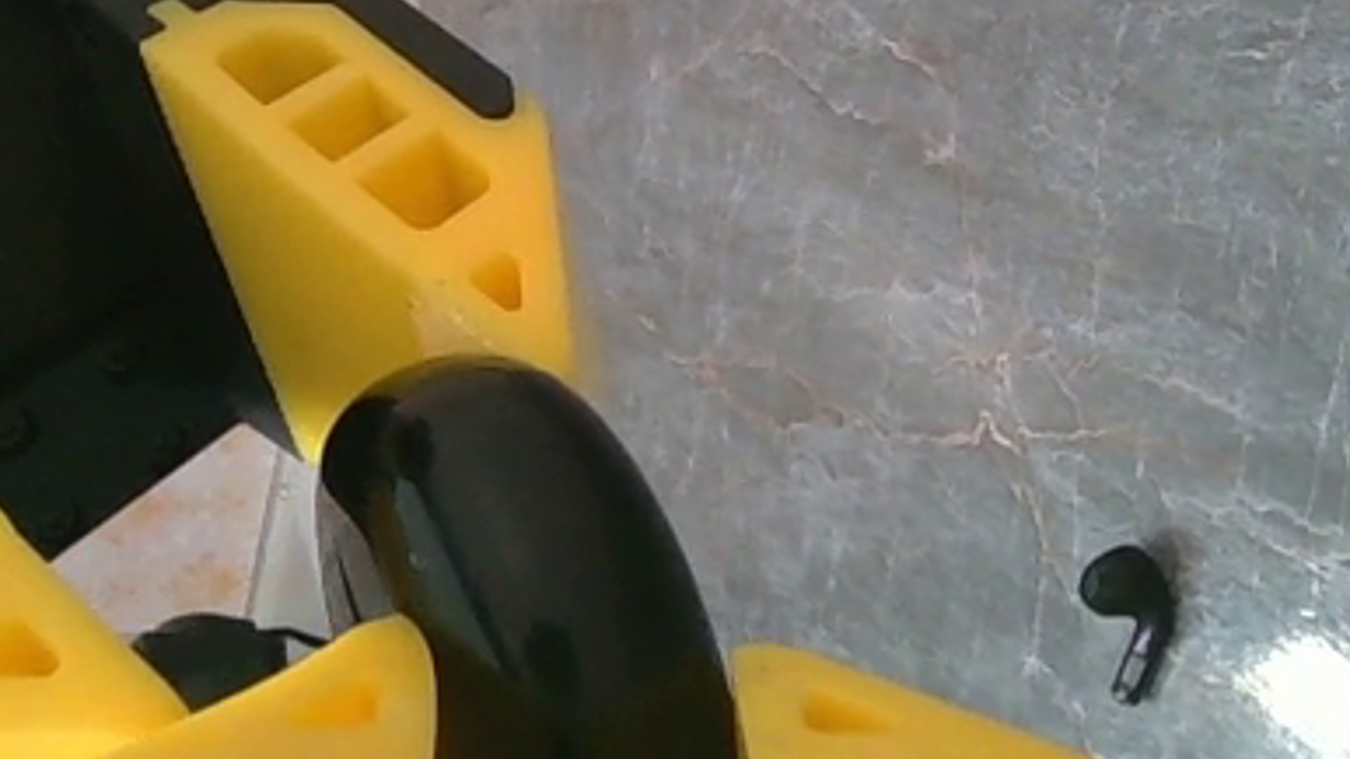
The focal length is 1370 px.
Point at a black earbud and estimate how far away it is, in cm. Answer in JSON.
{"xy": [1120, 585], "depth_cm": 26.9}
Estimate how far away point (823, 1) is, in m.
0.39
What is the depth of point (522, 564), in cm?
8.7
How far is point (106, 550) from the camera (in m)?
0.88
